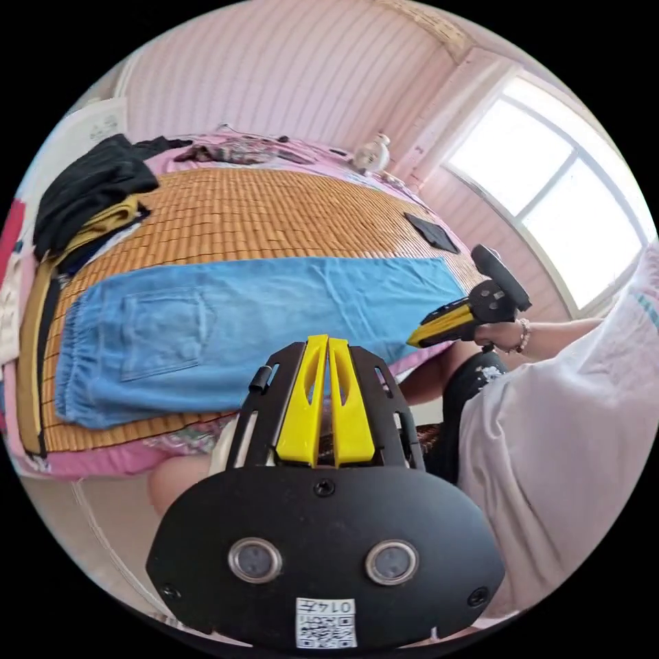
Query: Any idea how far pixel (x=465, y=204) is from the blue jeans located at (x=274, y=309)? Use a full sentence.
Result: The actual distance between pixel (x=465, y=204) and the blue jeans located at (x=274, y=309) is close to 211.4 cm.
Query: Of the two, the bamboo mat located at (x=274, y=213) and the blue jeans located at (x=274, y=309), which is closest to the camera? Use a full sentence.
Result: Of the bamboo mat located at (x=274, y=213) and the blue jeans located at (x=274, y=309), the one in front from the camera's view is the blue jeans.
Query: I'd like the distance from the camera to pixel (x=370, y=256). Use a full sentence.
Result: From where the picture was taken, pixel (x=370, y=256) is about 51.3 cm away.
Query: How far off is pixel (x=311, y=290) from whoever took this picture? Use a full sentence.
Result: The range from the camera to pixel (x=311, y=290) is 35.3 cm.
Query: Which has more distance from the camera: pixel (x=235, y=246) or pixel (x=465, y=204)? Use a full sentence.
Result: Looking at pixel (x=465, y=204) and pixel (x=235, y=246), the one further back is pixel (x=465, y=204).
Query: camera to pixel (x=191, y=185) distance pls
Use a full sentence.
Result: The camera is separated from pixel (x=191, y=185) by 41.4 cm.
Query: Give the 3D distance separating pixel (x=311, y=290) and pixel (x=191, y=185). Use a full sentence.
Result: The direct distance between pixel (x=311, y=290) and pixel (x=191, y=185) works out to 59.3 cm.
